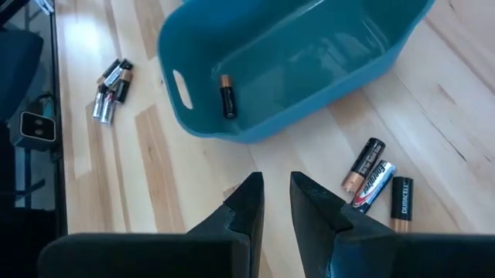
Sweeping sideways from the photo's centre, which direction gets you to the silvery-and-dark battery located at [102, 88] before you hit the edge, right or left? left
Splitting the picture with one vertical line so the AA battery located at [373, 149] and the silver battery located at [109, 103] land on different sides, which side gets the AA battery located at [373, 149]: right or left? right
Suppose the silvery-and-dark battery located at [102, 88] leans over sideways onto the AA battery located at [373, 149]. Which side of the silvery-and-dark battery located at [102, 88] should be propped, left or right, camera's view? right
